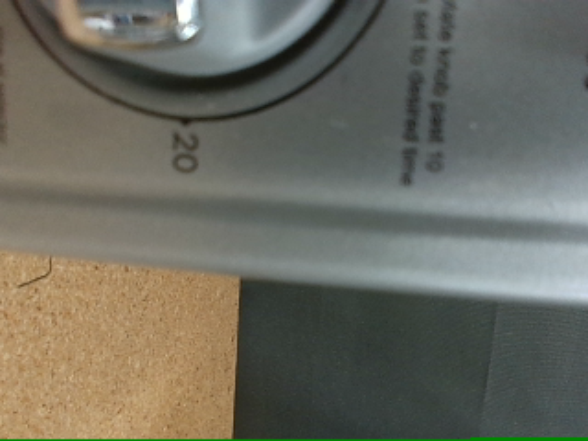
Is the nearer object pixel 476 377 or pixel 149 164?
pixel 149 164

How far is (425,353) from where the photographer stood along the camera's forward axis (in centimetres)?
41.9

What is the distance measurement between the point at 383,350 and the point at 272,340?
0.290 ft

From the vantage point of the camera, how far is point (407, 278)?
60mm

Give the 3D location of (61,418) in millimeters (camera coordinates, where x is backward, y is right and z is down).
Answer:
(-237, -101, 84)

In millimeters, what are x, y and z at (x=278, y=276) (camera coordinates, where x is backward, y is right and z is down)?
(-61, -3, 6)

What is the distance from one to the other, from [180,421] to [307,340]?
0.398 ft

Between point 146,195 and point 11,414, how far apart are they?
18.6 cm

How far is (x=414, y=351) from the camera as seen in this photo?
42.1 centimetres

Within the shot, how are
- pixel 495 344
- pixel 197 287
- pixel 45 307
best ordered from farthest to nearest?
pixel 495 344 > pixel 197 287 > pixel 45 307

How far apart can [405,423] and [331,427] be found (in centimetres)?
5.9

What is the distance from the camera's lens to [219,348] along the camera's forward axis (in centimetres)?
41.8

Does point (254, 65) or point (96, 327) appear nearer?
point (254, 65)

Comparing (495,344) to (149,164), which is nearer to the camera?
(149,164)

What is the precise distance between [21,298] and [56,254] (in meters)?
0.159

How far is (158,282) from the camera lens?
0.310 meters

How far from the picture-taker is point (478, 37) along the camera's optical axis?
0.179 feet

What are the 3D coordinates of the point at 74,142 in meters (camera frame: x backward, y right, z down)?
(-0.061, -0.025, -0.008)

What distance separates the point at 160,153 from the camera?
2.37 inches

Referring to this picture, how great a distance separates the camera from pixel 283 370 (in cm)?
45.4

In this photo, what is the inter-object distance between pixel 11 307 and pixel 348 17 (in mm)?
188

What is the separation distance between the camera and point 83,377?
249 mm

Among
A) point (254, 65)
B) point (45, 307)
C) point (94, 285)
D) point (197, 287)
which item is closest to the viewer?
point (254, 65)
